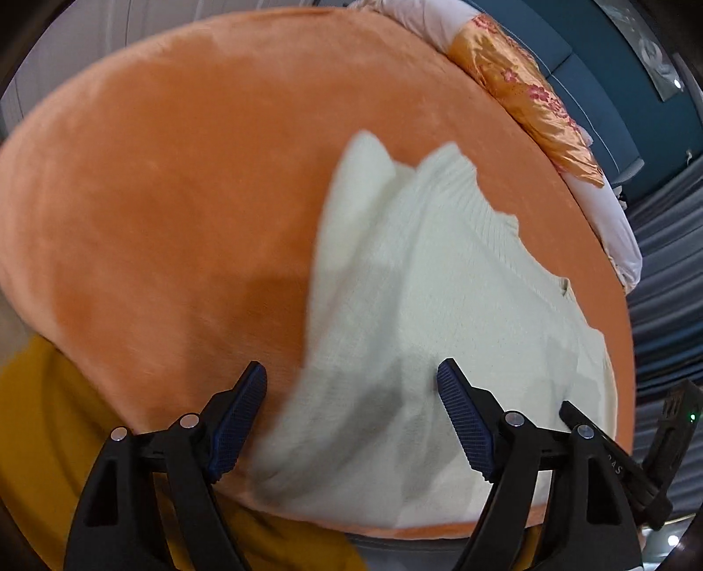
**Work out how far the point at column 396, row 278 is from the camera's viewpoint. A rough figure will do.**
0.14 m.

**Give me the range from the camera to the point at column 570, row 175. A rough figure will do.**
0.67 m.

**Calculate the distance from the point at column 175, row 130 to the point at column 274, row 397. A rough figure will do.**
0.18 m.

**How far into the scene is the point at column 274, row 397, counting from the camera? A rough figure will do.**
0.12 m.

